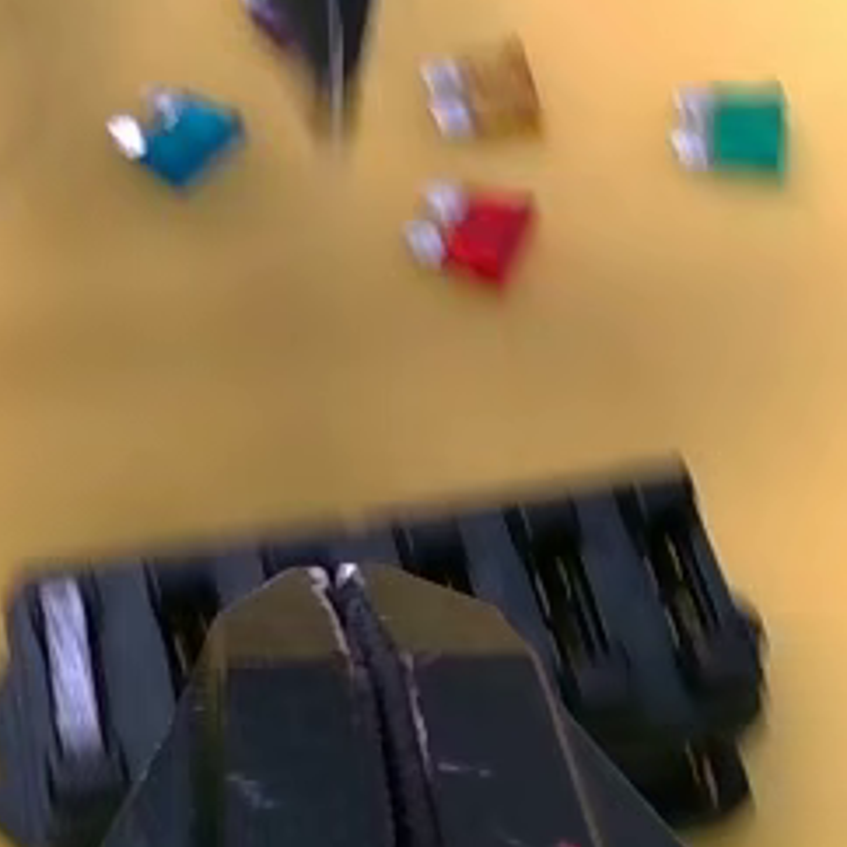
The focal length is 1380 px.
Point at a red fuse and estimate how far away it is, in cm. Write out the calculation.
Position in the image: (470, 236)
Opposite edges: (420, 211), (524, 244)
Span in the image = √((524 - 420)² + (244 - 211)²) = 109 px
Physical span ≈ 1.9 cm
Distance = focal length · physical span / span in the image = 1380 · 1.9 / 109 = 24.1 cm
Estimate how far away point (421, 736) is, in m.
0.072
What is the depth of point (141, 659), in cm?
16.4
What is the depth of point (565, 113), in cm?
25.4
